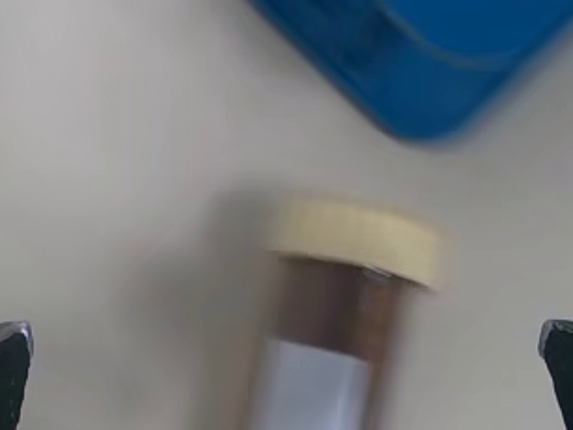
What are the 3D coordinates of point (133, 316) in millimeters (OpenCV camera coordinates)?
(-34, 23, 163)

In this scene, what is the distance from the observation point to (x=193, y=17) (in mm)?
184

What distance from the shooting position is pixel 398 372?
16.2cm

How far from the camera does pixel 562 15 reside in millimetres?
141

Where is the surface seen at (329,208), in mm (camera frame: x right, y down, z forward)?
(8, -1, 150)

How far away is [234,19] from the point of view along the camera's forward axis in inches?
7.28

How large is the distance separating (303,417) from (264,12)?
99 millimetres

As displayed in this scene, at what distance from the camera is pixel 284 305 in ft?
0.488

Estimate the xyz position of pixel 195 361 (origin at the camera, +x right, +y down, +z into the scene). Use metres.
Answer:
(-0.020, 0.033, 0.162)

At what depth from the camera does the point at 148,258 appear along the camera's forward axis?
16.7 centimetres

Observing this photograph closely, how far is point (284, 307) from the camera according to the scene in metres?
0.149

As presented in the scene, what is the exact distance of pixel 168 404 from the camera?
6.26 inches

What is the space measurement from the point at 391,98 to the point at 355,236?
38 mm

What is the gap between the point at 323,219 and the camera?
149 mm

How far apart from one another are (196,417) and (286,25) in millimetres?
93

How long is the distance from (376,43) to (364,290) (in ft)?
0.161
